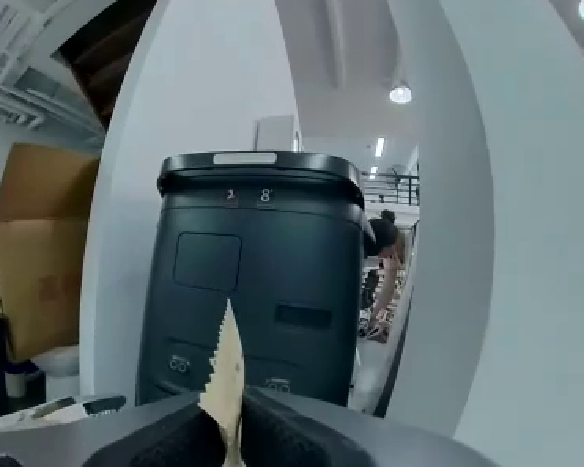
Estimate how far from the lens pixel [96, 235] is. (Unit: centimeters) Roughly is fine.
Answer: 55 centimeters
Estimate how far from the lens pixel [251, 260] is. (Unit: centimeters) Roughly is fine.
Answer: 49 centimeters
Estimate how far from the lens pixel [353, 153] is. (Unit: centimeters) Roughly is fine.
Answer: 601 centimeters
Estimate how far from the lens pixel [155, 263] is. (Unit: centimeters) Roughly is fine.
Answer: 53 centimeters
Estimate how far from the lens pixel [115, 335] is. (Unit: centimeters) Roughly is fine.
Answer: 57 centimeters
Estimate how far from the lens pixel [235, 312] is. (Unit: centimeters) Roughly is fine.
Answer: 46 centimeters
